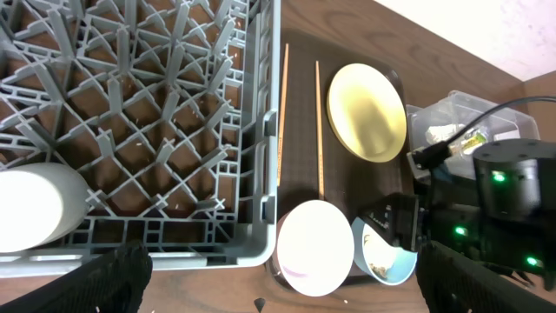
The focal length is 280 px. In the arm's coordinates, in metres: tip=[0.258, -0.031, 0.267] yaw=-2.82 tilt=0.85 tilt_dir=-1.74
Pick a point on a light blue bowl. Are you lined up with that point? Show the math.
Light blue bowl: pixel (400, 272)
Where the gripper would land, going straight down: (168, 239)
Error right in the image ≈ 0.349 m
Error up in the image ≈ -0.049 m
Image right, in the arm's axes = (cos(yaw), sin(yaw)) = (cos(-2.82), sin(-2.82)) = (-0.949, -0.316)
Image up, in the arm's axes = (-sin(yaw), cos(yaw)) = (0.316, -0.949)
Move = error right · image right + error up · image up = 0.349 · (-0.949, -0.316) + (-0.049) · (0.316, -0.949) = (-0.347, -0.064) m
Target = tip + move = (0.258, -0.031) + (-0.347, -0.064) = (-0.089, -0.095) m
Length of the move = √((-0.347)² + (-0.064)²) = 0.353 m
Lined up (within 0.02 m)? 0.353 ≥ 0.02, so no
